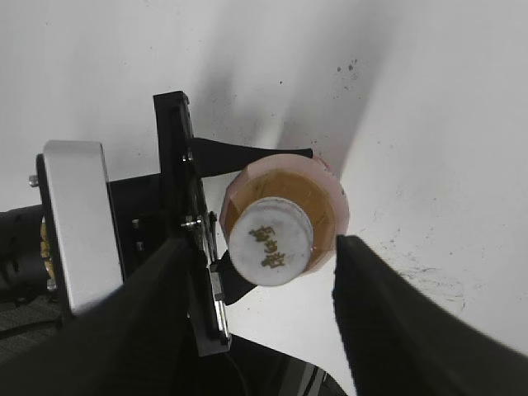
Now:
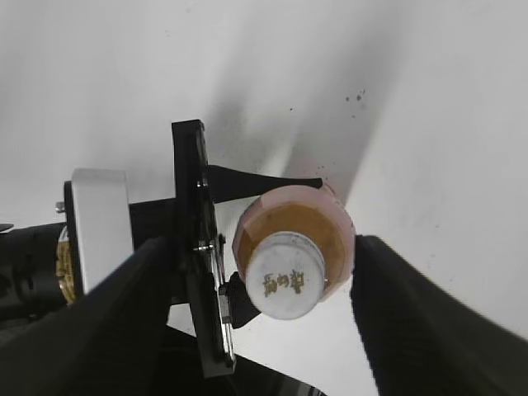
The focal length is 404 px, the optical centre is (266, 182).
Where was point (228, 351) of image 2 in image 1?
[222, 328]
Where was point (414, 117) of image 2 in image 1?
[408, 85]
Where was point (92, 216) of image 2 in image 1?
[68, 190]
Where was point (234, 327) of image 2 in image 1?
[227, 303]
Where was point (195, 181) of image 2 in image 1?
[181, 156]
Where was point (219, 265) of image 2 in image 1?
[210, 242]
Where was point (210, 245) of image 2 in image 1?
[198, 220]
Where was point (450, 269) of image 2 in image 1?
[448, 240]
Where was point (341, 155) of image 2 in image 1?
[334, 128]
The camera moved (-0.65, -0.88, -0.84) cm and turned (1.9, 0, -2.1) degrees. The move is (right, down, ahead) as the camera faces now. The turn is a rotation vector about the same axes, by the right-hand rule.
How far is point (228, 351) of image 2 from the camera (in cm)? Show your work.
Same point in image 1: (222, 328)
Lens distortion: small
Corrected for the turn = (222, 328) rotated by (-1.9, 0, 2.1) degrees = (216, 342)
Disparity in x = 216 - 228 = -12 px
Pixels from centre = 216 - 266 = -50 px
Depth = (focal length * move right - pixels from centre * move ahead) / disparity = (404 * (-0.65) - (-50) * (-0.84)) / (-12) = (-262.6 - 42) / (-12) = -304.6 / (-12) = 25.4 cm
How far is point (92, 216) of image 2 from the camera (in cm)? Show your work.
Same point in image 1: (68, 190)
Lens distortion: small
Corrected for the turn = (68, 190) rotated by (-1.9, 0, 2.1) degrees = (67, 196)
Disparity in x = 67 - 92 = -25 px
Pixels from centre = 67 - 266 = -199 px
Depth = (focal length * move right - pixels from centre * move ahead) / disparity = (404 * (-0.65) - (-199) * (-0.84)) / (-25) = (-262.6 - 167.16) / (-25) = -429.76 / (-25) = 17.2 cm
